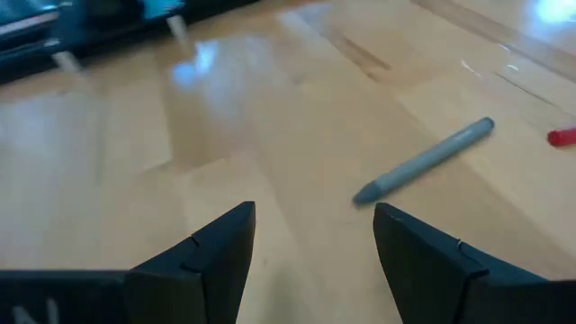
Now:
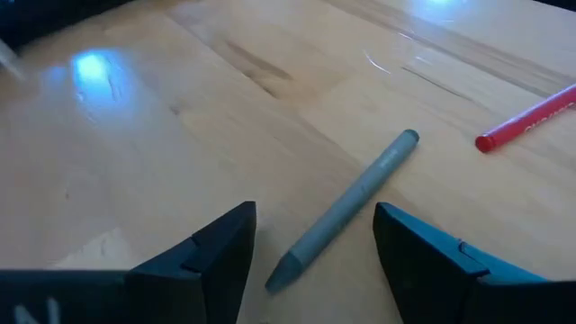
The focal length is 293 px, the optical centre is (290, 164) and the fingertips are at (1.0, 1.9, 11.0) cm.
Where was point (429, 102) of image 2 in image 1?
[512, 101]
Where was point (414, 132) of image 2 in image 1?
[491, 120]
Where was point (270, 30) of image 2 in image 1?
[378, 30]
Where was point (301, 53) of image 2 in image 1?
[403, 51]
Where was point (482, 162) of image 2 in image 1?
[550, 153]
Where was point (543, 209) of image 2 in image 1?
out of view
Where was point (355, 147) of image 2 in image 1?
[437, 127]
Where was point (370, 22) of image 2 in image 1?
[470, 32]
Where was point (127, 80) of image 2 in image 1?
[261, 56]
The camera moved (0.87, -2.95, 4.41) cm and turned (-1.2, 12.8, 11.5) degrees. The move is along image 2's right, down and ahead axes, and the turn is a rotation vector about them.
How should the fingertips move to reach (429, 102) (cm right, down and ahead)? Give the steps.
Same point in image 1: (512, 101)
Lens distortion: small
Corrected for the turn = (512, 101) rotated by (1.2, -12.8, -11.5) degrees = (409, 71)
Parallax in y = 71 - 102 = -31 px
Pixels from centre = 71 - 164 = -93 px
Depth = (focal length × move down - pixels from centre × move ahead) / parallax = (293 × (-2.95) - (-93) × 4.41) / (-31) = (-864.35 - (-410.13)) / (-31) = -454.22 / (-31) = 14.7 cm
Right of the camera = (x - centre x) × depth / focal length = (429 - 290) × 14.7 / 293 = 7.0 cm
Down from the camera = (y - centre y) × depth / focal length = (102 - 164) × 14.7 / 293 = -3.1 cm
Offset = (right, down, depth) - fingertips = (7.0, -3.1, 14.7) - (1.0, 1.9, 11.0) = (6.0, -5.0, 3.7) cm
Would closing now pinch that exact spot? no
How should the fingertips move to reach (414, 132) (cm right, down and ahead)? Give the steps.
Same point in image 1: (491, 120)
Lens distortion: small
Corrected for the turn = (491, 120) rotated by (1.2, -12.8, -11.5) degrees = (396, 90)
Parallax in y = 90 - 132 = -42 px
Pixels from centre = 90 - 164 = -74 px
Depth = (focal length × move down - pixels from centre × move ahead) / parallax = (293 × (-2.95) - (-74) × 4.41) / (-42) = (-864.35 - (-326.34)) / (-42) = -538.01 / (-42) = 12.8 cm
Right of the camera = (x - centre x) × depth / focal length = (414 - 290) × 12.8 / 293 = 5.4 cm
Down from the camera = (y - centre y) × depth / focal length = (132 - 164) × 12.8 / 293 = -1.4 cm
Offset = (right, down, depth) - fingertips = (5.4, -1.4, 12.8) - (1.0, 1.9, 11.0) = (4.4, -3.3, 1.8) cm
Would closing now pinch that exact spot? no
